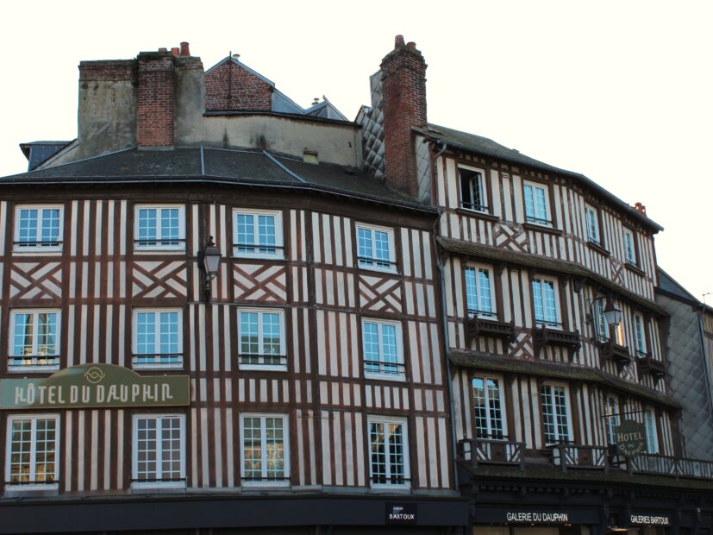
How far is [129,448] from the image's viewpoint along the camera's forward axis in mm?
18579

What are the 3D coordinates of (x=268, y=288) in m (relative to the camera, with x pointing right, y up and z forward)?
(-1.65, -0.40, 20.19)

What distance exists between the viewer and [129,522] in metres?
18.0

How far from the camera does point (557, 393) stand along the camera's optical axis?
2354 cm

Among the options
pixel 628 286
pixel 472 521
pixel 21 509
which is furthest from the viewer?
pixel 628 286

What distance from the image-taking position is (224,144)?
23.2 metres

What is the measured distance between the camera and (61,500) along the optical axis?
58.5ft

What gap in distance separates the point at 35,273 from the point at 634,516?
14267mm

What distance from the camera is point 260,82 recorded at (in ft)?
93.3

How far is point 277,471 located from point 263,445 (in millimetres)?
522

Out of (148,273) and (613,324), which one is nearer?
(148,273)

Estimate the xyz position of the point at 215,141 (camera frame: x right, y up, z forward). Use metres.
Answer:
(-3.04, 2.73, 23.19)

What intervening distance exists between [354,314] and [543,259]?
18.1 ft

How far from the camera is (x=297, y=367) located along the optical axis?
1986 cm

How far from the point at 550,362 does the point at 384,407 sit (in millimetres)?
4773

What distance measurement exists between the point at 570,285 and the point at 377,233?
535 cm

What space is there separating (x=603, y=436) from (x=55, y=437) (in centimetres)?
1224

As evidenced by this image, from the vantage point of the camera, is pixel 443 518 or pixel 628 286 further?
pixel 628 286

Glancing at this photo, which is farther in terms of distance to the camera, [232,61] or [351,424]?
[232,61]

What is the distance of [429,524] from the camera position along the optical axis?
2037 cm

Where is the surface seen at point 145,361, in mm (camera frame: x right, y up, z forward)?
(-3793, -1695, 19253)

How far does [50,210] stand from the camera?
19.9 metres

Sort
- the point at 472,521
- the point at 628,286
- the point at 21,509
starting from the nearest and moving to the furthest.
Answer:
the point at 21,509
the point at 472,521
the point at 628,286
